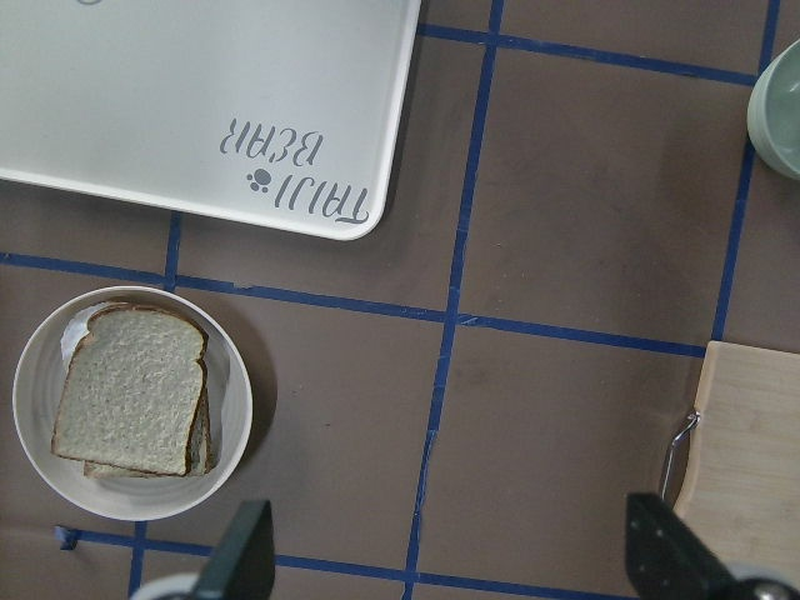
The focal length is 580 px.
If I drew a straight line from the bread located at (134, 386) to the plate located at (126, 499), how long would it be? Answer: ~10.9 centimetres
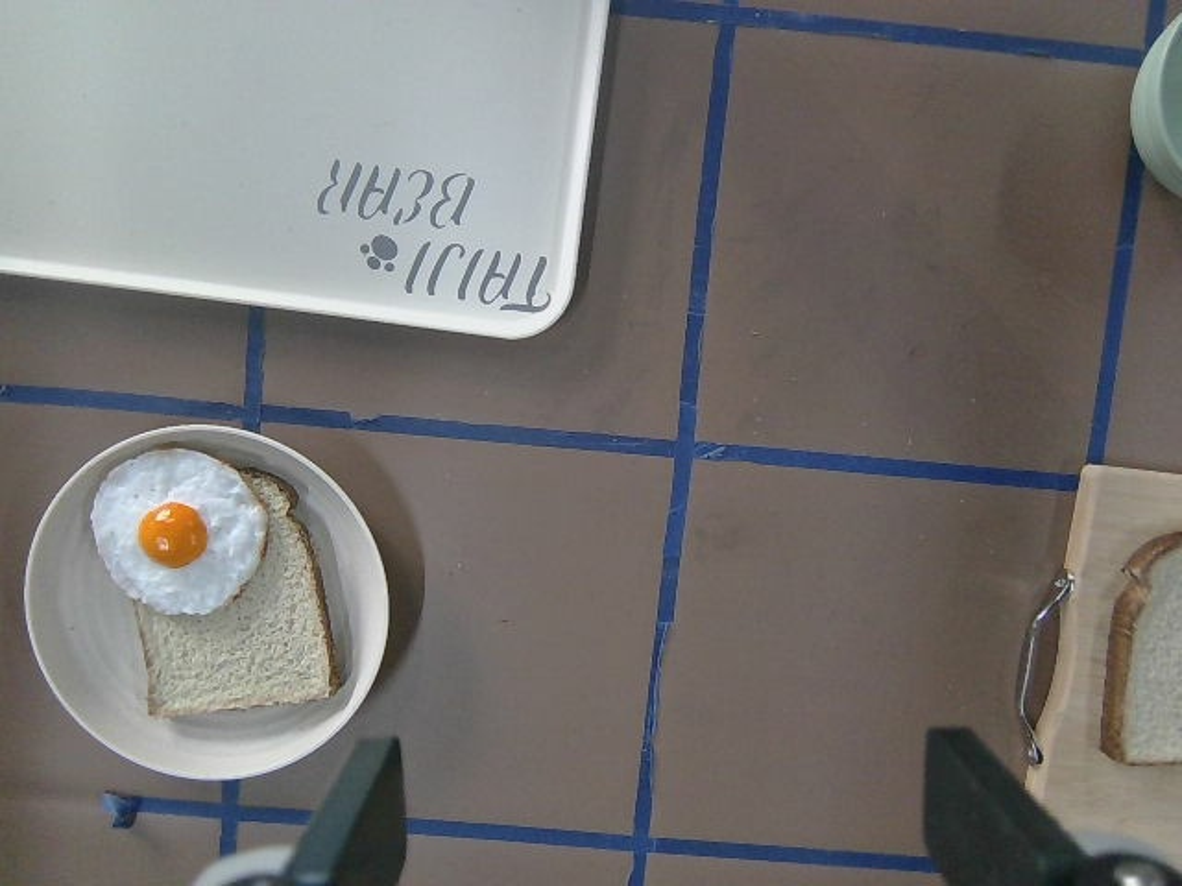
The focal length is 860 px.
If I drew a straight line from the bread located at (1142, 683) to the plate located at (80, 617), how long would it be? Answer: ~59.7 centimetres
